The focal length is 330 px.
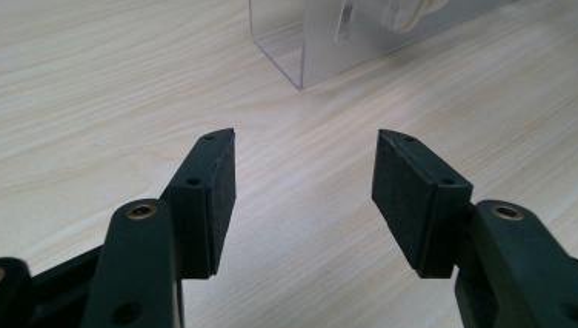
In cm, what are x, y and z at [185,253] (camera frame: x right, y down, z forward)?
(-2.5, 2.2, 8.1)

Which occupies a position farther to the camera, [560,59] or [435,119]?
[560,59]

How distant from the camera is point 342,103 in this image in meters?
0.211

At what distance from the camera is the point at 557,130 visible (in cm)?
20.4

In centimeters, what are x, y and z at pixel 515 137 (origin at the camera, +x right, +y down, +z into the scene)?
(13.5, -1.6, 19.9)

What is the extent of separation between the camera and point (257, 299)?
0.141 meters

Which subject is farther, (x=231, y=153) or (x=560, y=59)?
(x=560, y=59)

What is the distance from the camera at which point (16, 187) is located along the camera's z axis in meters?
0.169

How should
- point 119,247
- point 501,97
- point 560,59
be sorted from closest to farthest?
point 119,247 < point 501,97 < point 560,59

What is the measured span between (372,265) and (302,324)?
0.041 metres

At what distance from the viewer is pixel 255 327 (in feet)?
0.443

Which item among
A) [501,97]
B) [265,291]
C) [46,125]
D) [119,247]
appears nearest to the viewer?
[119,247]

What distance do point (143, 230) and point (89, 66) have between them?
207mm

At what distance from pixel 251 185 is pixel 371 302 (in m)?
0.079

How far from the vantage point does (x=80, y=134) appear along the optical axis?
190mm

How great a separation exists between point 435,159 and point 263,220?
0.093 meters

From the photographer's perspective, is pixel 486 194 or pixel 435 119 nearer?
pixel 486 194

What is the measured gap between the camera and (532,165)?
0.188 m

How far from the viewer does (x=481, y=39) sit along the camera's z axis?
0.845 ft

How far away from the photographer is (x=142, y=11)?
26.6 cm

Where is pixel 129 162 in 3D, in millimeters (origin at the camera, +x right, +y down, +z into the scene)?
(-87, -1, 180)

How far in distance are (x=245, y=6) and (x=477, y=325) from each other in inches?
10.74

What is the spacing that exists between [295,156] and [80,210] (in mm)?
112
